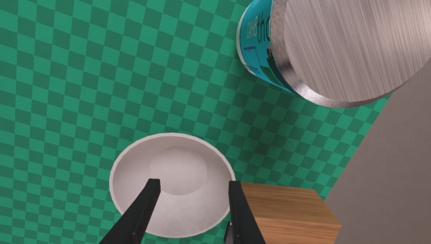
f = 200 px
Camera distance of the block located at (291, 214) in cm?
18.8

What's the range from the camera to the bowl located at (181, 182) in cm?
22.1

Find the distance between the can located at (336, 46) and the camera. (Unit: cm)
7.8

